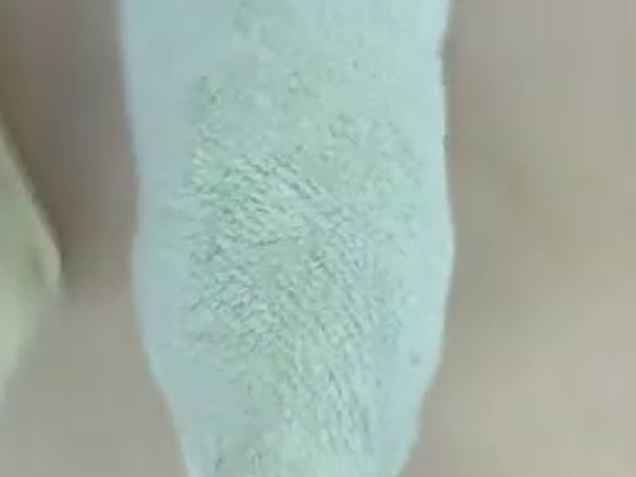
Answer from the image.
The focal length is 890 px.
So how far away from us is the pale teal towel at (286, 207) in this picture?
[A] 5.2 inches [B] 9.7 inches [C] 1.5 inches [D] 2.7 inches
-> A
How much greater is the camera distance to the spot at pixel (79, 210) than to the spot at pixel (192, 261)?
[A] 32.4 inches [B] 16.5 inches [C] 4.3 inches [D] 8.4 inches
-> D
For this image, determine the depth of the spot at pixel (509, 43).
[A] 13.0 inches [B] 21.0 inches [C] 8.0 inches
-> A
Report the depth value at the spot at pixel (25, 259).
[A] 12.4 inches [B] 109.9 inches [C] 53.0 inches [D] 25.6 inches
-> A
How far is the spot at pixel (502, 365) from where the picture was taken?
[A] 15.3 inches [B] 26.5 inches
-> A
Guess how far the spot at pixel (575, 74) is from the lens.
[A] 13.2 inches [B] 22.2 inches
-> A
